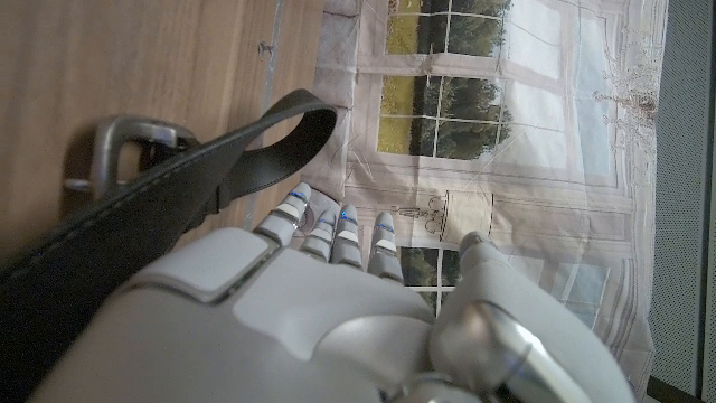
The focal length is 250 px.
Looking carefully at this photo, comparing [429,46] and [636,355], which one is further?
[636,355]

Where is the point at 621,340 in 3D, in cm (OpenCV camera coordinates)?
(60.4, 28.2, 58.0)

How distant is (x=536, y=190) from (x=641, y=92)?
0.40 metres

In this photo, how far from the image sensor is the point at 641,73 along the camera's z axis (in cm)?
61.6

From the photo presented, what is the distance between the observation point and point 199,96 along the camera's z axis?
14.3 centimetres

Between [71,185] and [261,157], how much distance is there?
15.6 centimetres

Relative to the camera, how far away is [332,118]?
8.41 inches

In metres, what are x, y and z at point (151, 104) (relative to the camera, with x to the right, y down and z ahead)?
(-0.092, -0.043, 0.109)

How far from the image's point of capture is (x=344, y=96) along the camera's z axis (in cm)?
53.6

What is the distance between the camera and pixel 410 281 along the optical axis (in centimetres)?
55.7

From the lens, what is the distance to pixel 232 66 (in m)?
0.17

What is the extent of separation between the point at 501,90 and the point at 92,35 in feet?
1.97

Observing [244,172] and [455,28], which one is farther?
[455,28]

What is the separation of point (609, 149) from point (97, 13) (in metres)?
0.82

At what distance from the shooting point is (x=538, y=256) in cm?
56.3

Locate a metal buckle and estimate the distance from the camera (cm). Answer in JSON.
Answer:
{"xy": [116, 143], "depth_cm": 8.6}

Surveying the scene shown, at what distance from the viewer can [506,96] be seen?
0.52 meters

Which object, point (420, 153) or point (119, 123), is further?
point (420, 153)
